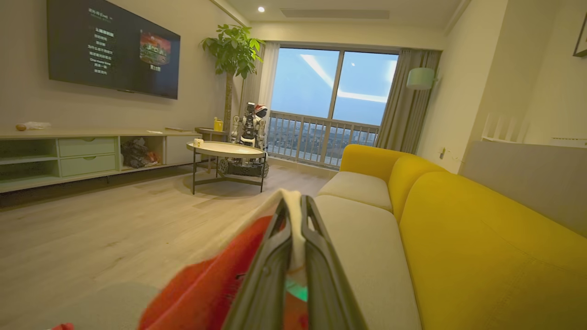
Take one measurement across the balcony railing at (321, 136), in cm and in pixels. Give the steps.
Physical span ≈ 67.7 cm
Edges: (318, 164), (324, 118)
Span in pixels = √((324 - 318)² + (164 - 118)²) = 46 px
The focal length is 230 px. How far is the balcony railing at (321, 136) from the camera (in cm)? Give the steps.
Depth = focal length · physical span / span in pixels = 230 · 67.7 / 46 = 338.5 cm
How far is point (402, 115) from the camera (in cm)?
273.3
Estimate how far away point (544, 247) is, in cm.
40.8
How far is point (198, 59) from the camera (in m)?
2.51
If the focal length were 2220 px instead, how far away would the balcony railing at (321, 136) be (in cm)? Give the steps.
Depth = focal length · physical span / span in pixels = 2220 · 67.7 / 46 = 3267.3 cm
